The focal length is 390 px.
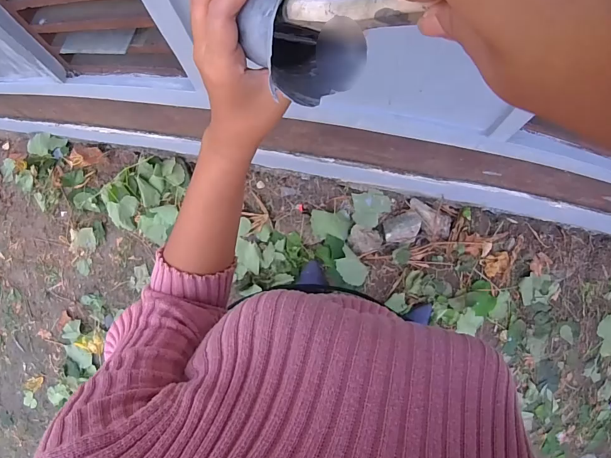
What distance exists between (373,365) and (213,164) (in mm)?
181

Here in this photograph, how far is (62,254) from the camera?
4.268ft

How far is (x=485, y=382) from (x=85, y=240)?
4.779 ft

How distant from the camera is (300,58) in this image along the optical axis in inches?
8.71

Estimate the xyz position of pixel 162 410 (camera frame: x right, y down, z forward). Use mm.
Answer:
(-73, 102, 185)

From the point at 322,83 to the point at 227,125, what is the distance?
3.10 inches

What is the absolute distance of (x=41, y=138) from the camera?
1242mm

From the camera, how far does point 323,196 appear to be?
50.77 inches

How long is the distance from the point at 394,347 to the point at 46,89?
1052 millimetres

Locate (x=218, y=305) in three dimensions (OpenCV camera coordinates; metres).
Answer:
(-0.080, 0.073, 0.354)

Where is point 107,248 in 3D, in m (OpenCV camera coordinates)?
(-0.740, 0.087, 1.323)

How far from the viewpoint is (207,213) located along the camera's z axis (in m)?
0.30

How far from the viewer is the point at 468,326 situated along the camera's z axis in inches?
50.69

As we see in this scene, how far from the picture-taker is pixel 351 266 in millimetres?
1290

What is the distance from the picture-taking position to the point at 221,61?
0.659 feet

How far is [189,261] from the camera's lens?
318 mm

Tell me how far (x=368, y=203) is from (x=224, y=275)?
39.62 inches
